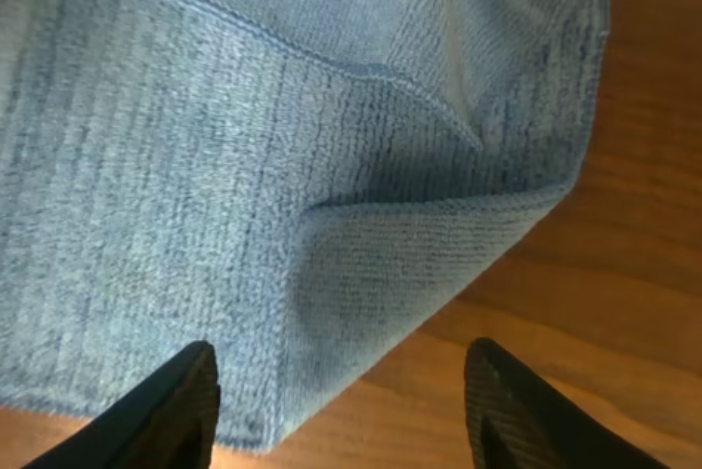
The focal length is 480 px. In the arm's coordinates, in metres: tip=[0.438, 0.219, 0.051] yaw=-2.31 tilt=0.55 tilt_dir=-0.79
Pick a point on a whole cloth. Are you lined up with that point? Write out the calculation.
Whole cloth: at (223, 136)
Going straight down, the gripper lands at: (330, 337)
Error right in the picture ≈ -0.035 m
Error up in the picture ≈ 0.062 m
Picture right, in the arm's axes = (cos(yaw), sin(yaw)) = (cos(-2.31), sin(-2.31)) = (-0.674, -0.739)
Picture up, in the arm's axes = (-sin(yaw), cos(yaw)) = (0.739, -0.674)
Move = error right · picture right + error up · picture up = -0.035 · (-0.674, -0.739) + 0.062 · (0.739, -0.674) = (0.069, -0.016) m
Goal = tip + move = (0.438, 0.219) + (0.069, -0.016) = (0.507, 0.203) m
Distance to move = √(0.069² + (-0.016)²) = 0.071 m
Lined up (within 0.02 m)? 0.071 ≥ 0.02, so no
